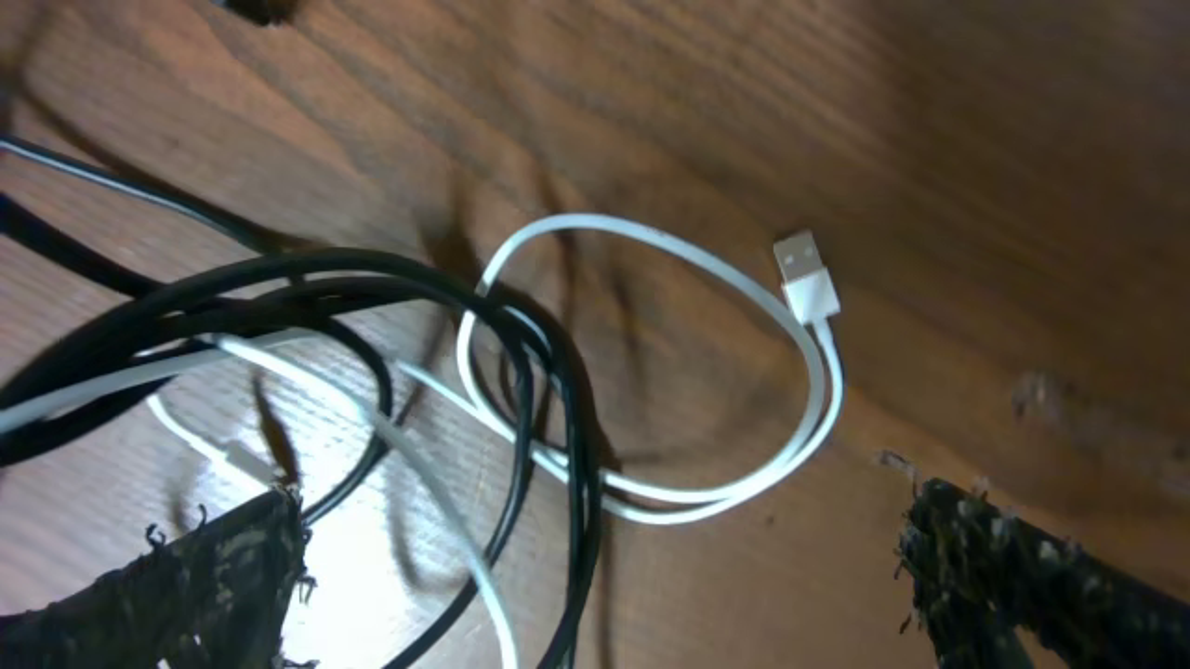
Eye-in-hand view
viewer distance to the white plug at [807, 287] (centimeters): 18.3
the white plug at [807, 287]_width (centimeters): 1.4
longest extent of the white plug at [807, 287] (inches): 1.0
